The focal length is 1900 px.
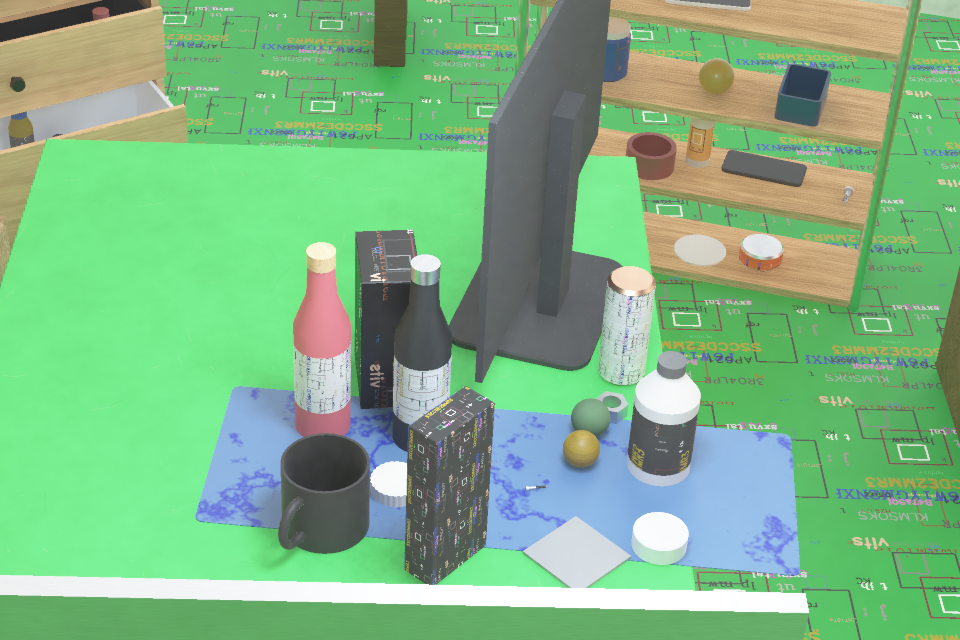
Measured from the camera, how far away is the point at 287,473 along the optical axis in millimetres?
1924

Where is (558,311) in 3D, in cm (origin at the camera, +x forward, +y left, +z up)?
(222.4, -9.2, 1.0)

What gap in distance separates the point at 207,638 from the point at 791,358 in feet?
7.44

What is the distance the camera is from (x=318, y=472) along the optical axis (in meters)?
1.96

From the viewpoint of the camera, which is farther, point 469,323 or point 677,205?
point 677,205

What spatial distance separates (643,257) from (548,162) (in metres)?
0.29

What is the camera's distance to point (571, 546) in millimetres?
1930

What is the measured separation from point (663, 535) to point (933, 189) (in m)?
2.28

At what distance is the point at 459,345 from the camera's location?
218.1 cm

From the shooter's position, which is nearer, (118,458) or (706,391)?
(118,458)

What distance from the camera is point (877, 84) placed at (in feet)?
14.27

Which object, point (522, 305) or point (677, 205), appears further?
point (677, 205)

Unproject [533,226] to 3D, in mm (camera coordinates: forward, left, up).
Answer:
(2103, -59, 103)

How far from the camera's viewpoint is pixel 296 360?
1994 mm

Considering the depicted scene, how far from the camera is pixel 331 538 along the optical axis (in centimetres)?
189.9

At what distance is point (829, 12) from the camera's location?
3.44 meters

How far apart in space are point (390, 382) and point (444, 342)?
0.14 m
